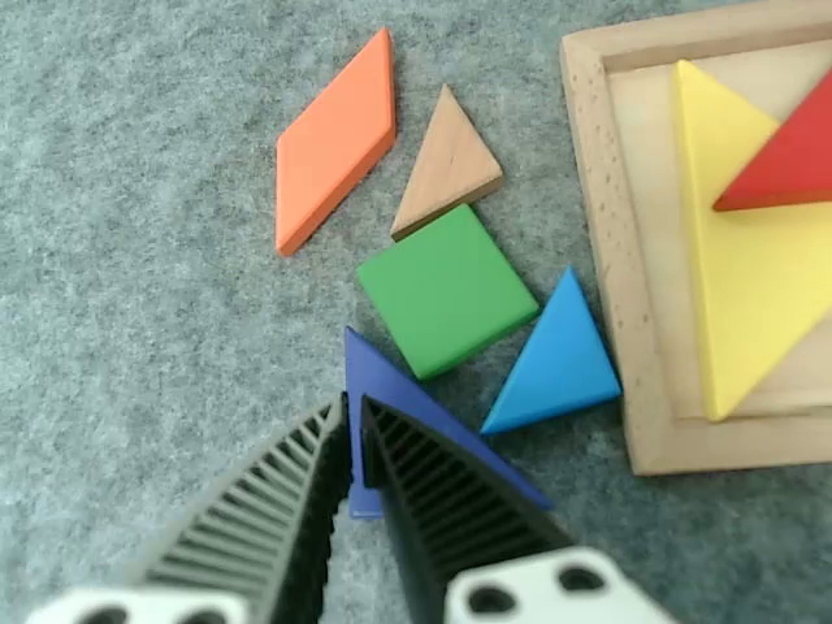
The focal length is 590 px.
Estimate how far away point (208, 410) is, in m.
0.160
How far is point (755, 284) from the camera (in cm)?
13.4
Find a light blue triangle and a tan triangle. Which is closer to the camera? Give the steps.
Light blue triangle: at (558, 352), depth ≈ 13.7 cm
Tan triangle: at (445, 168), depth ≈ 16.2 cm
Comparison: 13.7 < 16.2
Closer to the camera: light blue triangle
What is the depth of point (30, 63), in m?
0.202
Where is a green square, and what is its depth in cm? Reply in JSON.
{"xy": [445, 290], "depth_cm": 14.8}
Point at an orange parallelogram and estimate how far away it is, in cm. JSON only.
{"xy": [334, 138], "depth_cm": 17.0}
